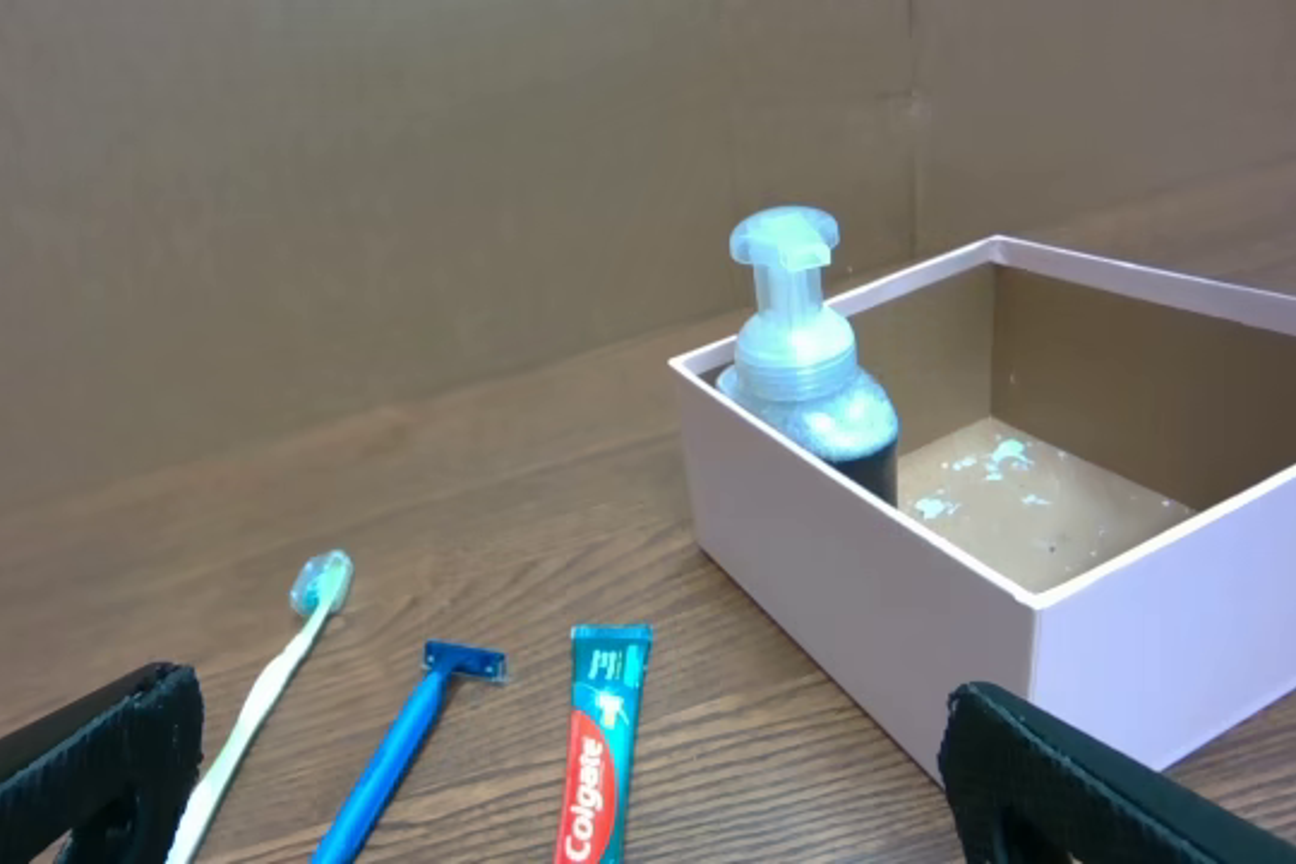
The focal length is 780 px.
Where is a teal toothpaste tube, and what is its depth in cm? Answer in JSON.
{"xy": [610, 649], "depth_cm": 33.1}
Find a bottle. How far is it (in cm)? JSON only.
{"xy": [798, 382], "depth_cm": 26.9}
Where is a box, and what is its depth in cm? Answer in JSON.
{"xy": [1042, 514], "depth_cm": 35.3}
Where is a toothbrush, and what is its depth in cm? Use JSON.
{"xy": [318, 591], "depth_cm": 40.9}
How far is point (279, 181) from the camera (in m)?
0.52
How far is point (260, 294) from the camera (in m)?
0.56
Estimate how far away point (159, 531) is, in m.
0.53
